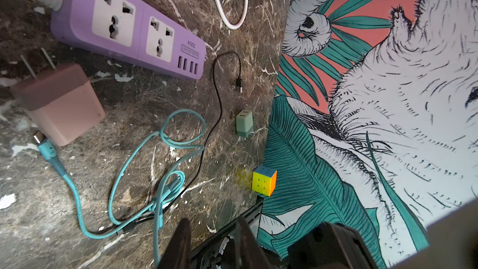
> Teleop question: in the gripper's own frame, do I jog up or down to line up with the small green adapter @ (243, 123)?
To aim directly at the small green adapter @ (243, 123), the end effector must shift, in its own frame, down.
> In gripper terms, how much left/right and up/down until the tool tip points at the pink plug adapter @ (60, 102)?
Jog 105 mm to the left and 31 mm up.
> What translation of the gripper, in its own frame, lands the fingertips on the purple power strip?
It needs 70 mm to the left, 75 mm up and 122 mm forward.
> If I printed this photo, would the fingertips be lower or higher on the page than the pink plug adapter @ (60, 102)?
The fingertips are lower in the photo.
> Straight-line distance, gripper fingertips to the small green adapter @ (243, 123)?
About 352 mm.
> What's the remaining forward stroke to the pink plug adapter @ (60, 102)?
67 mm along the approach axis.
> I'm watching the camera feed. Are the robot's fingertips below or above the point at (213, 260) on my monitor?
In the image, the robot's fingertips are above the point at (213, 260).
